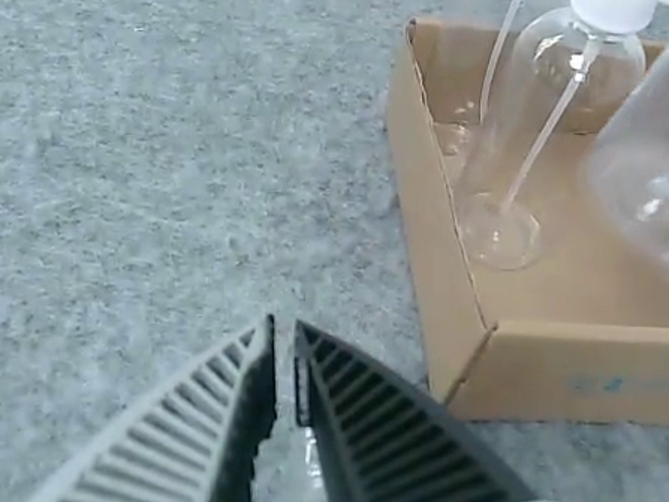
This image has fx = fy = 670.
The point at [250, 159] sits 34.6 centimetres from the camera.
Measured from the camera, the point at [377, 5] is 43.9 centimetres away.
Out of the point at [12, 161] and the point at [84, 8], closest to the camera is the point at [12, 161].
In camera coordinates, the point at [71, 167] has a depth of 32.8 centimetres.
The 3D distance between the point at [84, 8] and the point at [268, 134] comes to 14.4 centimetres.
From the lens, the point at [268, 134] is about 35.9 centimetres away.
